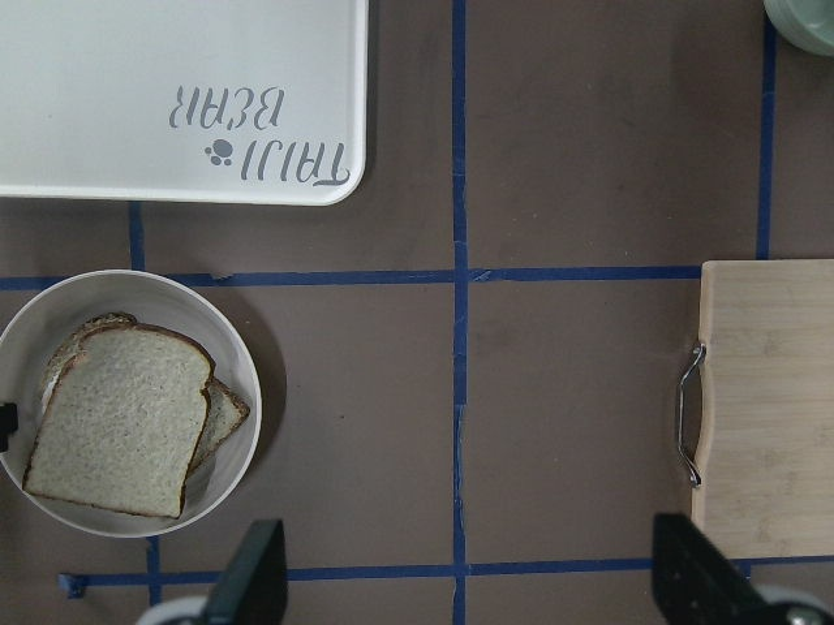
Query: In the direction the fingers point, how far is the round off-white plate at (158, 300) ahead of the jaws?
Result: 29.5 centimeters in the pointing direction.
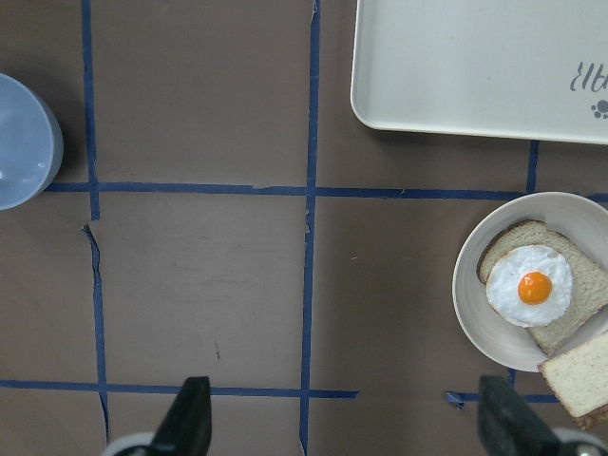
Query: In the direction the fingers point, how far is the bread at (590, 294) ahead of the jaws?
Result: 31.6 centimeters in the pointing direction.
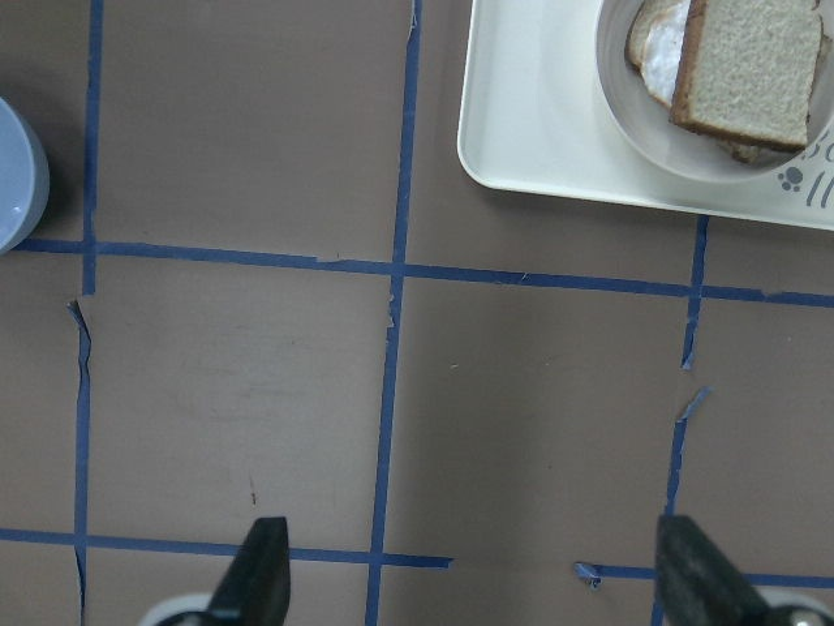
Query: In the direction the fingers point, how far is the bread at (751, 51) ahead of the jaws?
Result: 30.1 centimeters in the pointing direction.
